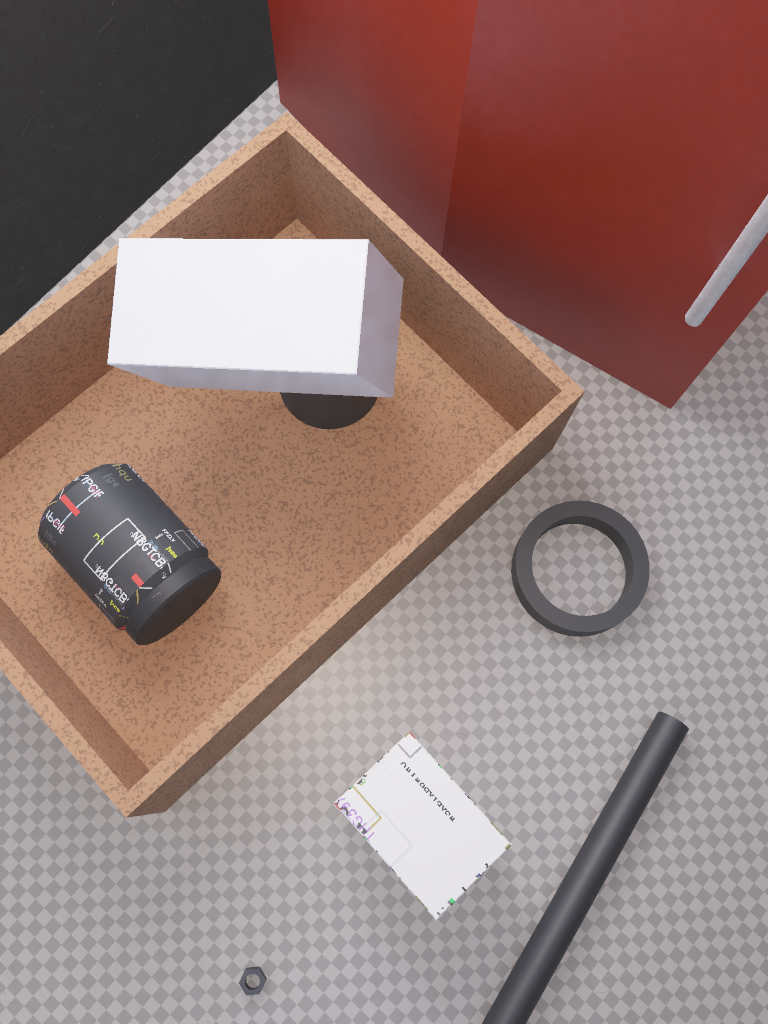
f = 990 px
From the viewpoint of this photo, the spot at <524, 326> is 81 cm away.
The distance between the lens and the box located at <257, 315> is 60 cm.
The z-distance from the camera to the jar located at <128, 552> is 67 cm.
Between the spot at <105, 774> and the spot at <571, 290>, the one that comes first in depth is the spot at <105, 774>.
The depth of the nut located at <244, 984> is 67 cm.
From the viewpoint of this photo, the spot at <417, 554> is 67 cm away.
